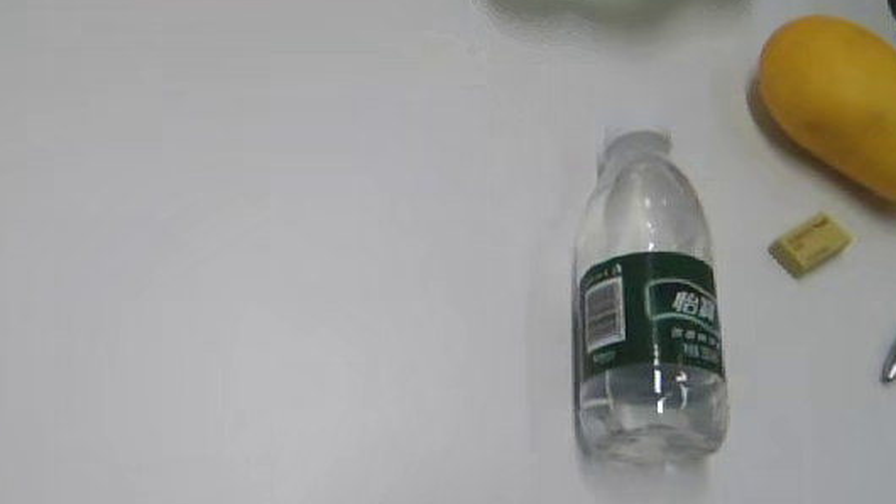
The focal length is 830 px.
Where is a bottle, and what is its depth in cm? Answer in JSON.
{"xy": [646, 318], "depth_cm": 34.8}
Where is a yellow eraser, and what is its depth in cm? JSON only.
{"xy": [820, 239], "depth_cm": 42.0}
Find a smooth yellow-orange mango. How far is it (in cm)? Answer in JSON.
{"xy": [839, 87], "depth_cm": 42.0}
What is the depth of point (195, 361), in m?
0.392
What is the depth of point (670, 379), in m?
0.339
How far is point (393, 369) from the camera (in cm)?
39.4
